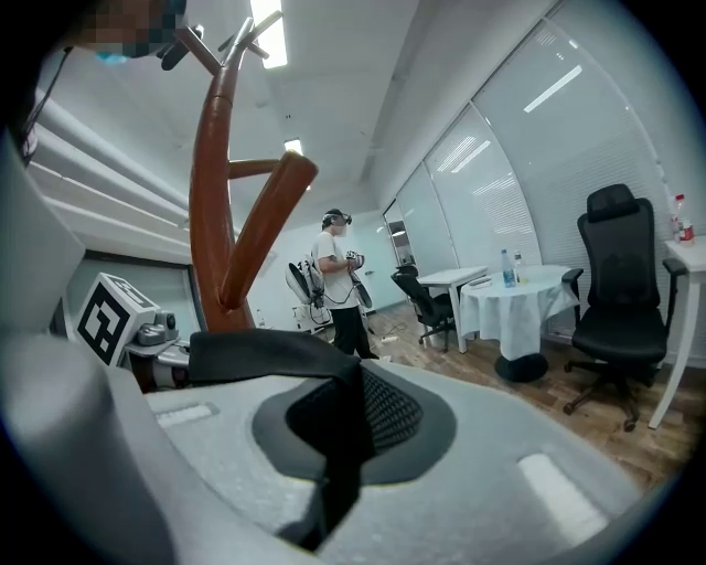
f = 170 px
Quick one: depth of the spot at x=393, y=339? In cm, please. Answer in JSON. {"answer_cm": 235.5}
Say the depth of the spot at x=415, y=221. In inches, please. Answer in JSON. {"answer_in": 110.2}
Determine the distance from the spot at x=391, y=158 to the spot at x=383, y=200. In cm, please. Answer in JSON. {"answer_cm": 105.8}
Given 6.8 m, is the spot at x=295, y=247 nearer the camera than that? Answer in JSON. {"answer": true}
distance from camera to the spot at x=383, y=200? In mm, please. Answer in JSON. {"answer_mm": 3734}
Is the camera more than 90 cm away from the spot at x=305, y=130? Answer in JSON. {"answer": true}
